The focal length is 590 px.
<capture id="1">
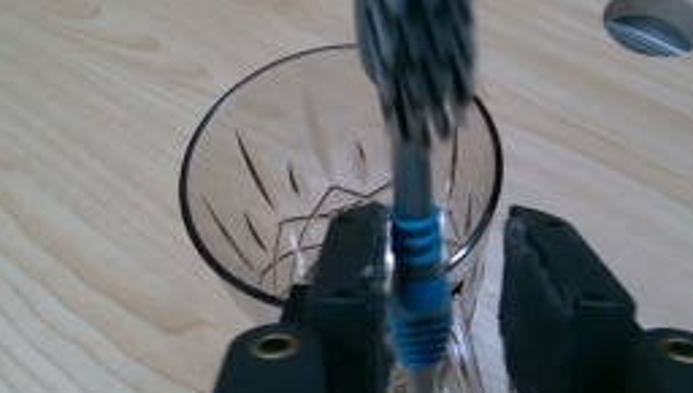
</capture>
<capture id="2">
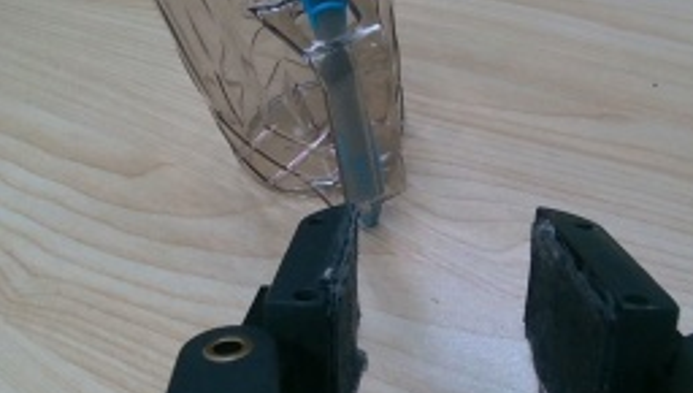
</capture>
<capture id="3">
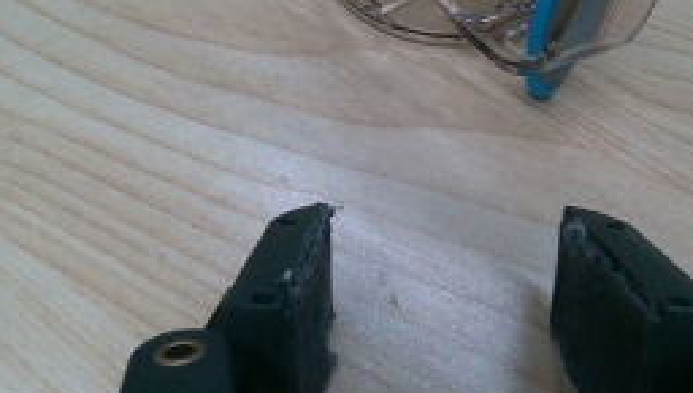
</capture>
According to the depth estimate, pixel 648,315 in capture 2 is 7 centimeters from the camera.
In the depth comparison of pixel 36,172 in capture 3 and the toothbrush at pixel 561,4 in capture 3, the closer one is the toothbrush at pixel 561,4 in capture 3.
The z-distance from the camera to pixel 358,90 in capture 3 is 14 centimeters.
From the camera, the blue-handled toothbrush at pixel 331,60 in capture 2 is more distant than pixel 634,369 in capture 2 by 8 centimeters.
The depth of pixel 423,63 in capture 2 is 27 centimeters.
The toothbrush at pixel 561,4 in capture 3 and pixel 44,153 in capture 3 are 11 centimeters apart.
